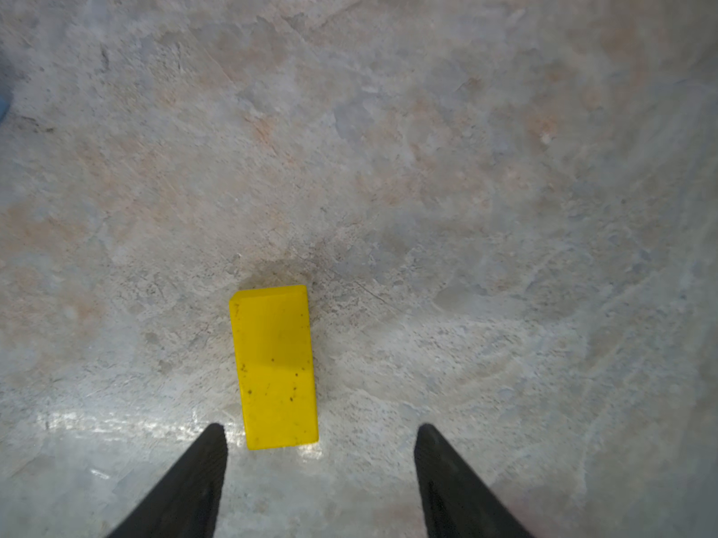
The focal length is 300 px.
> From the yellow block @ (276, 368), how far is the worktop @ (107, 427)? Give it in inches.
3.4 inches
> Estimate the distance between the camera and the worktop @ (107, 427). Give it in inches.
4.9 inches
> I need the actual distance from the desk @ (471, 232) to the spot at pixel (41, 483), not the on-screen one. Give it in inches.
8.9 inches
